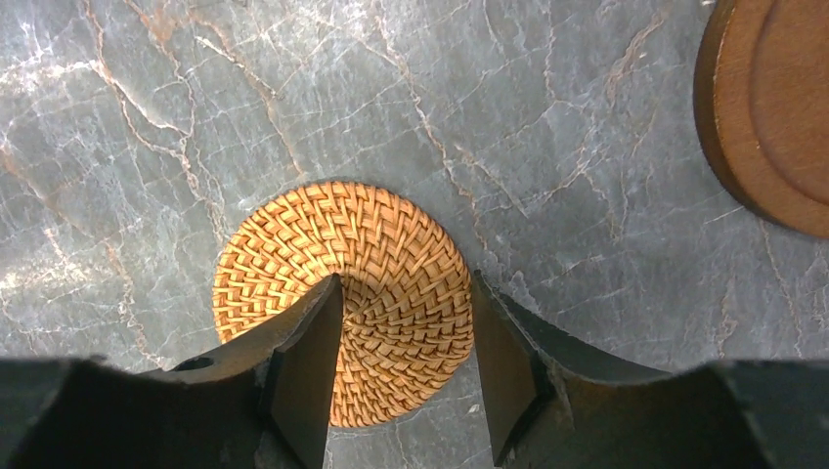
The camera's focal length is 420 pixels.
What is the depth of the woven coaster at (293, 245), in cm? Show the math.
True span ≈ 9.6 cm
Edge pixels: (247, 218), (452, 375)
Span in pixels = √((452 - 247)² + (375 - 218)²) = 258 px
Depth = focal length × true span / span in pixels = 420 × 9.6 / 258 = 15.6 cm
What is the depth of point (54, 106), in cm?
15.2
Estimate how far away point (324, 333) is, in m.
0.108
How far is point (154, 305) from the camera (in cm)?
16.9
